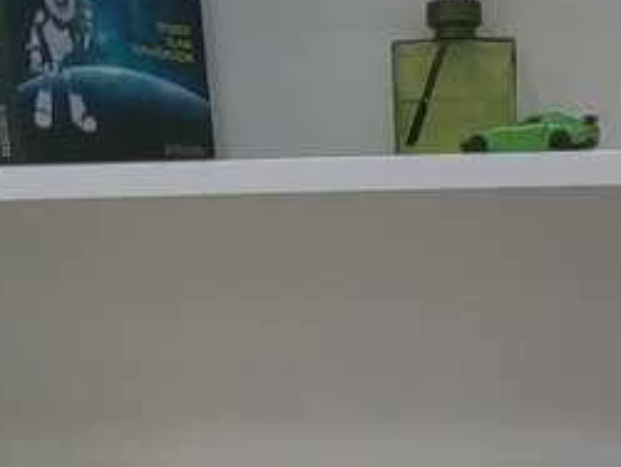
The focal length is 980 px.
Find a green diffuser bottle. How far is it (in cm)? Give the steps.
Location: (453, 75)
Endpoints: (393, 75), (515, 75)
Span in pixels = 515 - 393 = 122 px
Actual span ~ 8.8 cm
Distance = focal length * actual span / span in pixels = 980 * 8.8 / 122 = 70.7 cm
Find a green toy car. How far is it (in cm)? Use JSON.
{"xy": [542, 135], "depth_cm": 52.6}
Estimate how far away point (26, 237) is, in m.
0.783
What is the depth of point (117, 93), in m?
0.652
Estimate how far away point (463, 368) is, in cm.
78.1
